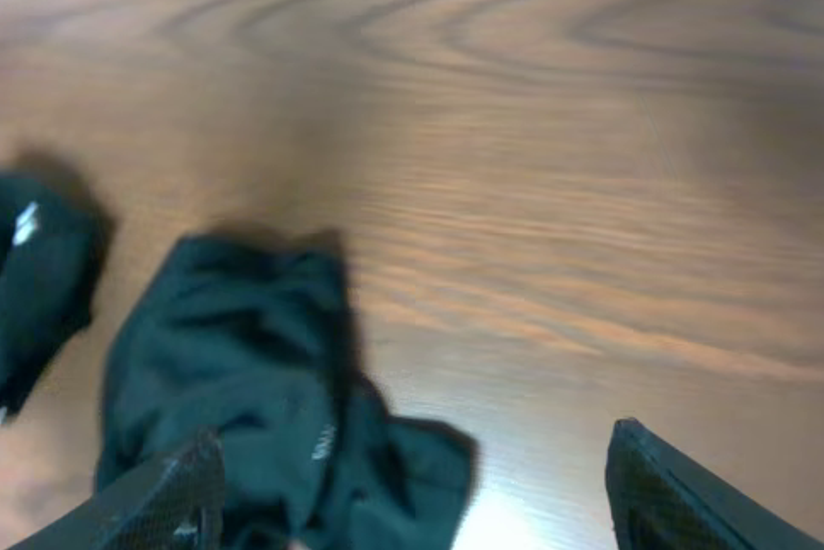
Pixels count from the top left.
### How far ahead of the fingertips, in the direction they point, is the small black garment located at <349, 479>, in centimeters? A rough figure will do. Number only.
22

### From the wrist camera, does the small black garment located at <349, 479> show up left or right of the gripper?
left

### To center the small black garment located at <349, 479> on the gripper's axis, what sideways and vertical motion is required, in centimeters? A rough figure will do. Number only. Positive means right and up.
(-4, -23)

